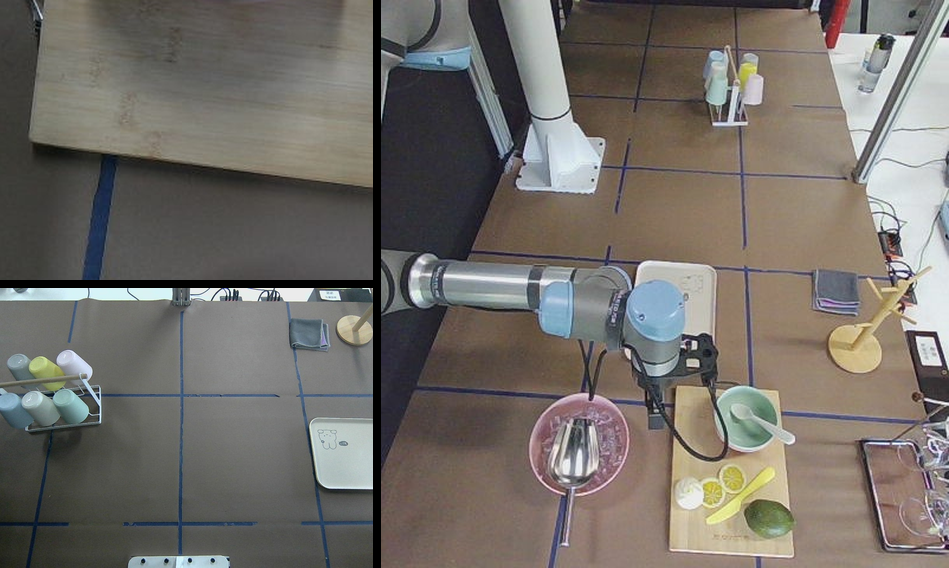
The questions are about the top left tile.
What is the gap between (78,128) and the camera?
0.323 metres

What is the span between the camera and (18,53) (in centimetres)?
32.7

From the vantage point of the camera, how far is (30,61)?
328 millimetres

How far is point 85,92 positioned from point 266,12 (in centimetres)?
10.7

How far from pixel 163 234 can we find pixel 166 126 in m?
0.061

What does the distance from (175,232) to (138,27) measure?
0.116 meters

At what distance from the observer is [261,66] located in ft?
1.057

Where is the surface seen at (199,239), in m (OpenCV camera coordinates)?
(0.007, 0.056, 0.339)

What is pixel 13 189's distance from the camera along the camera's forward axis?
0.334 meters

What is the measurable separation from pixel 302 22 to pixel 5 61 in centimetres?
16.4

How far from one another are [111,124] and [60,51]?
4.8 cm

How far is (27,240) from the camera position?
1.104 feet

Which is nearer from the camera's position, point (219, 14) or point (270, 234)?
point (219, 14)

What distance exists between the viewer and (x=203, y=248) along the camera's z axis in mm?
339

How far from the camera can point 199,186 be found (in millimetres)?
336

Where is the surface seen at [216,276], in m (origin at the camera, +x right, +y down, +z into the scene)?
(0.017, 0.077, 0.341)

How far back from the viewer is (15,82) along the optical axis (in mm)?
329

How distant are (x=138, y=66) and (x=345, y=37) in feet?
0.371

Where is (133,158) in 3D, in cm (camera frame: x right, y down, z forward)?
(-3.0, 1.0, 33.4)
